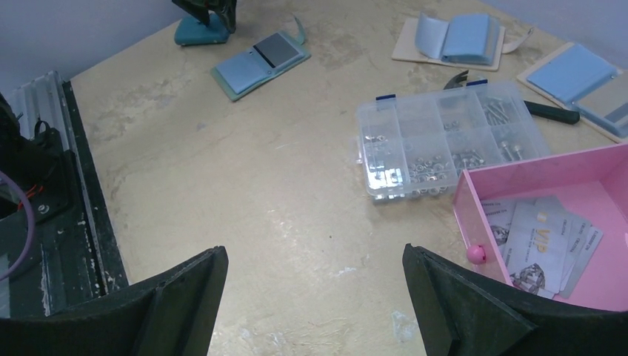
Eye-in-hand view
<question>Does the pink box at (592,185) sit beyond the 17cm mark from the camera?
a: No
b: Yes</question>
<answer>b: Yes</answer>
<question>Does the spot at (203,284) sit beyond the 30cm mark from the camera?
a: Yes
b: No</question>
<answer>b: No</answer>
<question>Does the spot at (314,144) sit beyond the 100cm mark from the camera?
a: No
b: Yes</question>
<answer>a: No</answer>
